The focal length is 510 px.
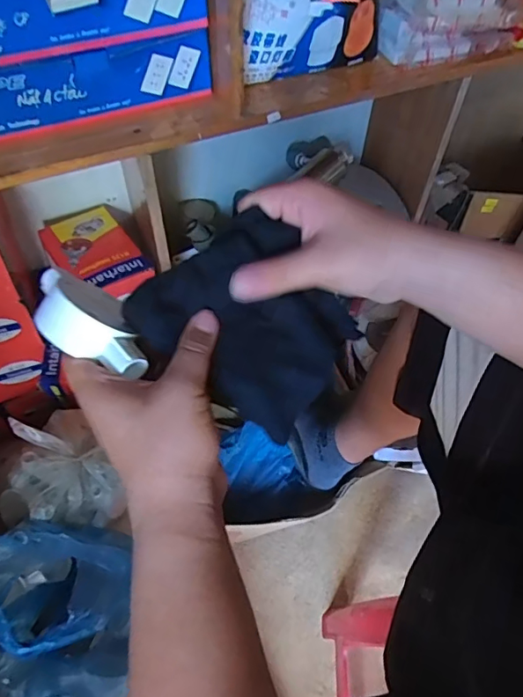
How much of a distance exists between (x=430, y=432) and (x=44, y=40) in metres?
0.578

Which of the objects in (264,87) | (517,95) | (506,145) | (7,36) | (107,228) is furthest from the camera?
(506,145)

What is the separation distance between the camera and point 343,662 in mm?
761

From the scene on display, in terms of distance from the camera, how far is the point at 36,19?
20.09 inches

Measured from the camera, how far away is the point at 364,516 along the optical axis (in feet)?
3.330

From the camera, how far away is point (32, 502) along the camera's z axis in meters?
0.743

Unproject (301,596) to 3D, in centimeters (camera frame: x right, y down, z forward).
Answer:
(7.3, 45.1, 92.3)

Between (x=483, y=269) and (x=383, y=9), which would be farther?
(x=383, y=9)

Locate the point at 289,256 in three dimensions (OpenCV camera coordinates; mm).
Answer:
(18, -59, 327)

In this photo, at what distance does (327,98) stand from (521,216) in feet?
1.463

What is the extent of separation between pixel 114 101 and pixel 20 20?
12.6 centimetres

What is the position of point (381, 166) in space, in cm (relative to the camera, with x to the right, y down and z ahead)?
(22.0, -33.3, 92.8)

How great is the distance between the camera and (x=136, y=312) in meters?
0.323

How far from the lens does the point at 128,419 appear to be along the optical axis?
0.286 meters

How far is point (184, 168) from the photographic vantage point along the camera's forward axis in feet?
2.962

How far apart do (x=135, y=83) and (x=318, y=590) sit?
86.6cm

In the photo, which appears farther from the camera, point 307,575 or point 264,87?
point 307,575

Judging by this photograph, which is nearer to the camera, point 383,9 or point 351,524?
point 383,9

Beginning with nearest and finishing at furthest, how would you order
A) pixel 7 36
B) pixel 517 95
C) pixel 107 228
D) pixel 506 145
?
pixel 7 36, pixel 107 228, pixel 517 95, pixel 506 145

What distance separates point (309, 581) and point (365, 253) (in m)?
0.790

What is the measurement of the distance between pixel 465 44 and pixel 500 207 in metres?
0.294

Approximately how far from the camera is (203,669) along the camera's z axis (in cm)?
22.7

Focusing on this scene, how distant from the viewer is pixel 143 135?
61.9cm
